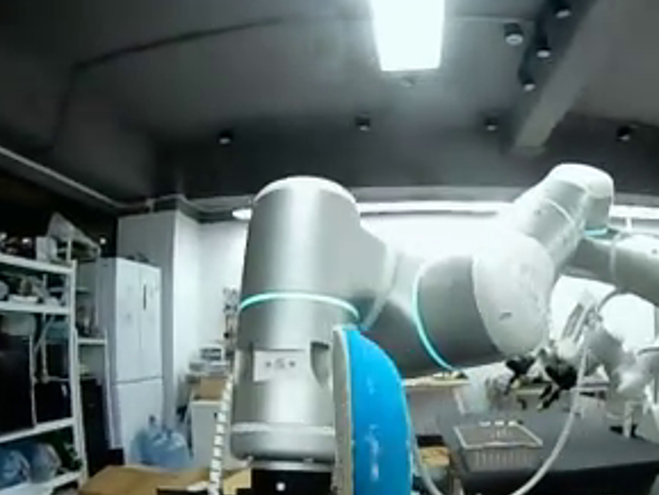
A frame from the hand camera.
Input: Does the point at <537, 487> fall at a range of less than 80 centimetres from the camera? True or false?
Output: false
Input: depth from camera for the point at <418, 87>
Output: Along the camera's viewing axis, the point at <418, 87> is 415 centimetres out.
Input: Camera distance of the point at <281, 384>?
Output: Measured from the camera, the point at <281, 384> is 32 centimetres away.
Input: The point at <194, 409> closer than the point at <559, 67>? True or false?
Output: false
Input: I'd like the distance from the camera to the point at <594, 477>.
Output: The point at <594, 477> has a depth from the camera of 115 centimetres.
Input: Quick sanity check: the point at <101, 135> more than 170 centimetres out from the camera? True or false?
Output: true
